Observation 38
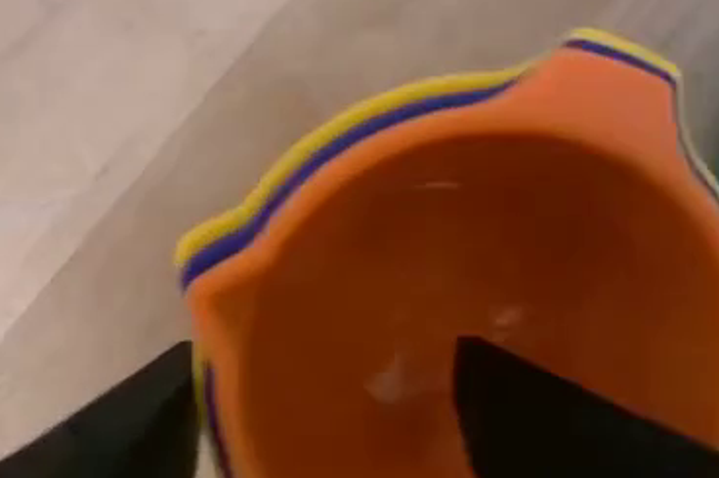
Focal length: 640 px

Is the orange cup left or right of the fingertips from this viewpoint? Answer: Right.
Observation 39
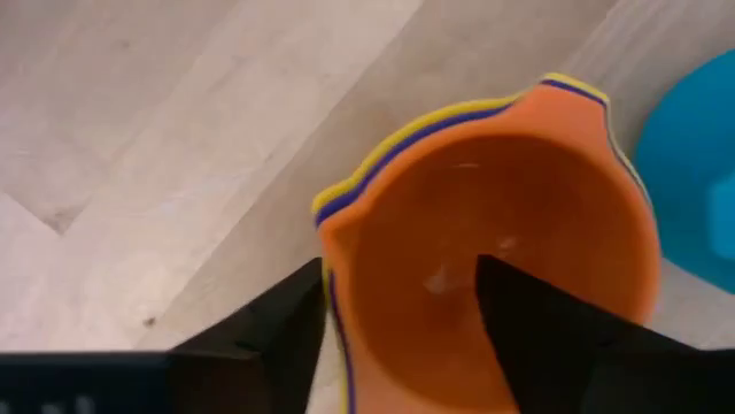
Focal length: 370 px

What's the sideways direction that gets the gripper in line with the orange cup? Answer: Right.
